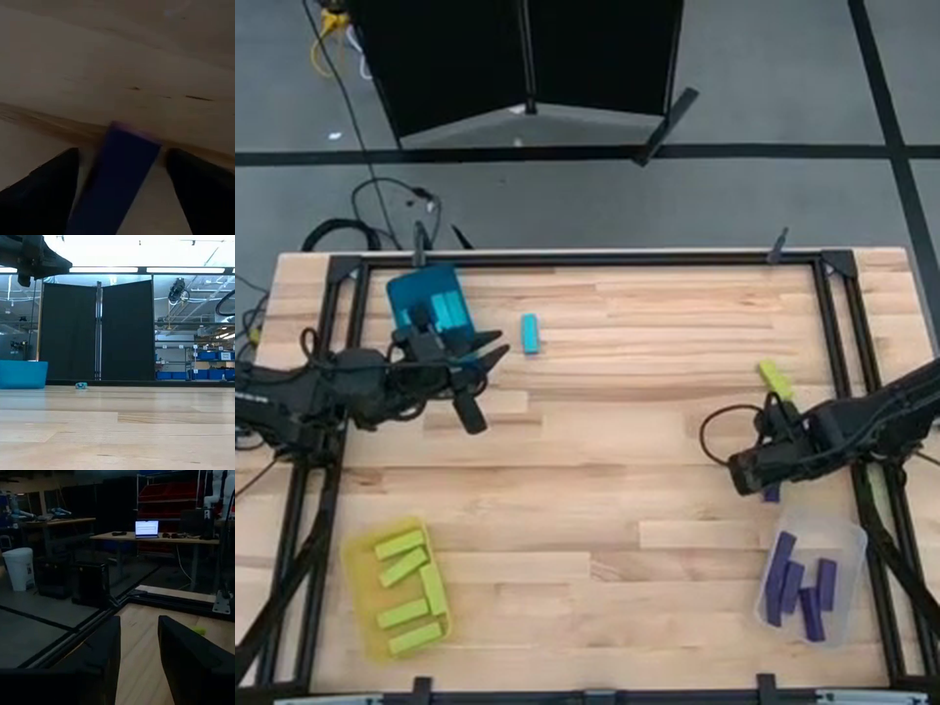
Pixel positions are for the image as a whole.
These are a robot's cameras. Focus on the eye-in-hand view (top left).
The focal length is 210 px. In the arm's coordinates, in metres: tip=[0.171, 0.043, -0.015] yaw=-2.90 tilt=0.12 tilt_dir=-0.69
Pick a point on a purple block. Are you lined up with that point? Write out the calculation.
Purple block: at (119, 173)
Where the gripper would land: (126, 154)
Gap right in the picture ~ -0.003 m
Gap up in the picture ~ -0.002 m
Picture right, in the arm's axes = (cos(yaw), sin(yaw)) = (cos(-2.90), sin(-2.90)) = (-0.971, -0.239)
Picture up, in the arm's axes = (-sin(yaw), cos(yaw)) = (0.239, -0.971)
Move = gap right * picture right + gap up * picture up = -0.003 * (-0.971, -0.239) + (-0.002) * (0.239, -0.971) = (0.002, 0.003) m
Target = tip + move = (0.171, 0.043) + (0.002, 0.003) = (0.173, 0.046) m
Length of the move = sqrt(0.002**2 + 0.003**2) = 0.004 m
Lined up (within 0.02 m)? 0.004 < 0.02, so yes
